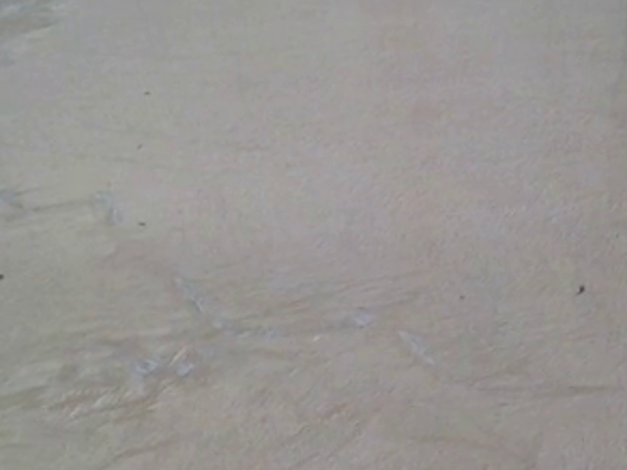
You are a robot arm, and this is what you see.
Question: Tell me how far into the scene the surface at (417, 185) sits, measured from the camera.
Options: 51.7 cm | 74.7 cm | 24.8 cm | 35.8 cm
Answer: 24.8 cm

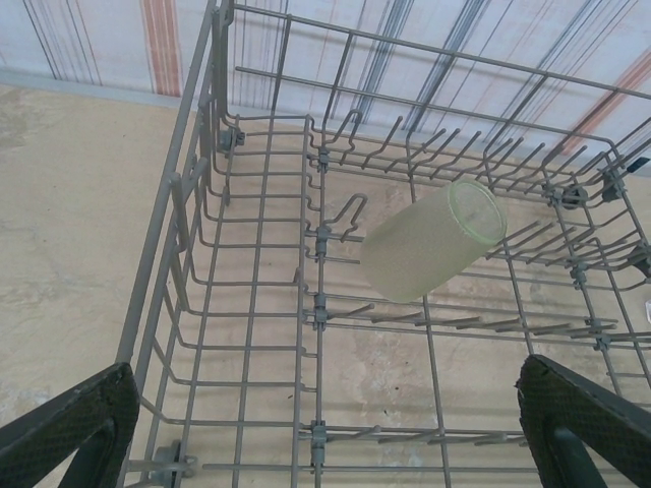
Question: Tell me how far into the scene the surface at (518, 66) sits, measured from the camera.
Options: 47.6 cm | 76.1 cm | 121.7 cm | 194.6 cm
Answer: 47.6 cm

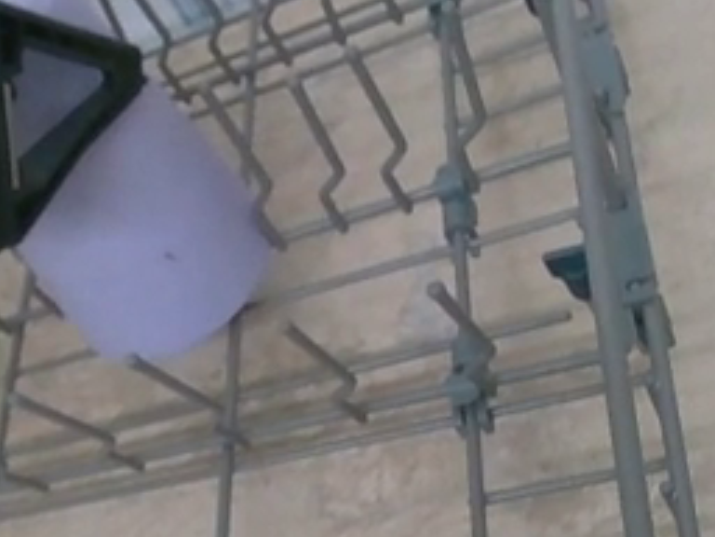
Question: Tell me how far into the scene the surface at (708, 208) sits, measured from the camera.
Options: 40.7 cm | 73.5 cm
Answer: 40.7 cm

